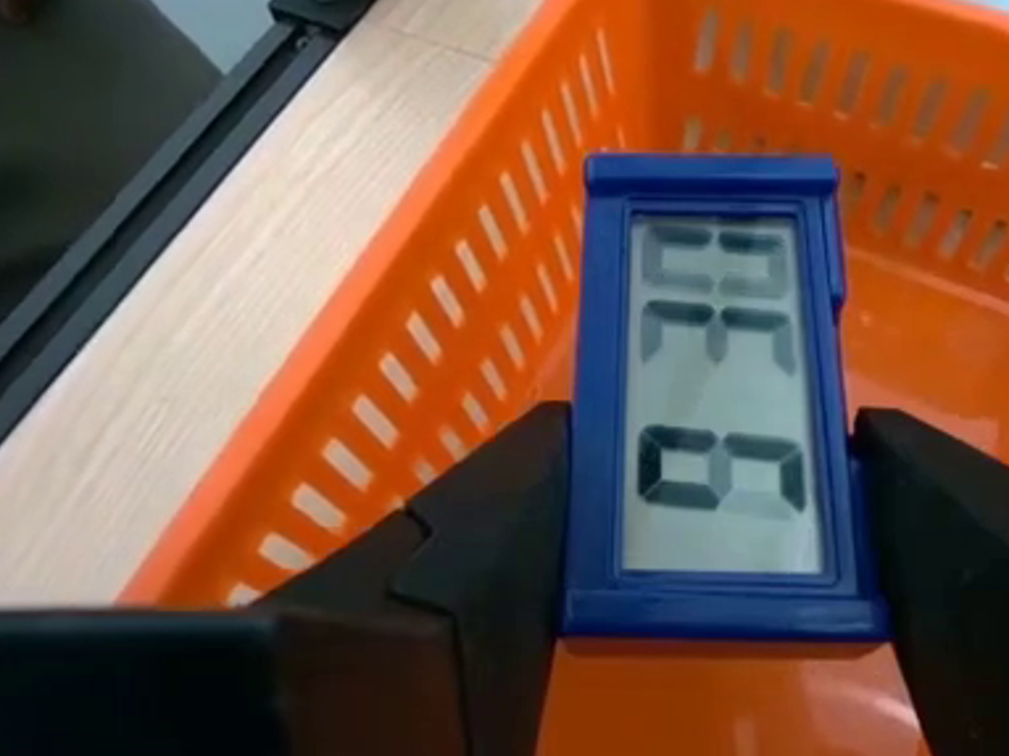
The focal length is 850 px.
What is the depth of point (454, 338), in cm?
13.5
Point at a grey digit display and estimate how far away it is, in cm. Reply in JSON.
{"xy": [717, 451], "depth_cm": 9.4}
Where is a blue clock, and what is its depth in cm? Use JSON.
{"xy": [717, 538], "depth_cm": 8.9}
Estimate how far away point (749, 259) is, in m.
0.105
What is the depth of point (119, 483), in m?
0.156
